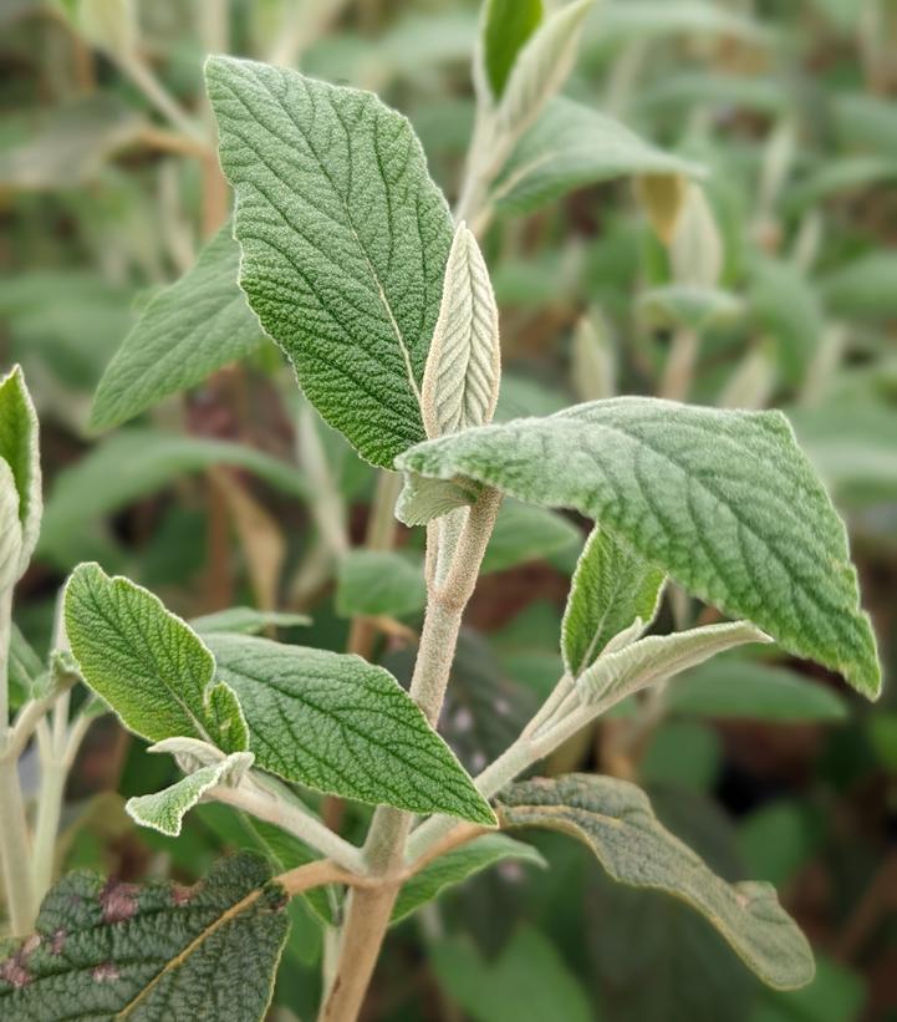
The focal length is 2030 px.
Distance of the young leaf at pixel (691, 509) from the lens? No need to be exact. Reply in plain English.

It's roughly 339 mm from the lens.

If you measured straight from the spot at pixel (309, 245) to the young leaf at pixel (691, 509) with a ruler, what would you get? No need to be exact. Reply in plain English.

96 mm or so.

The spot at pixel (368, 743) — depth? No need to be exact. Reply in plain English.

I'd estimate 386 mm.

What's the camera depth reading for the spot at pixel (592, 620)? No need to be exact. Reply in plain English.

Maybe 421 mm.

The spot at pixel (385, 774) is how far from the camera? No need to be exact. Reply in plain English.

It's 381 mm away.

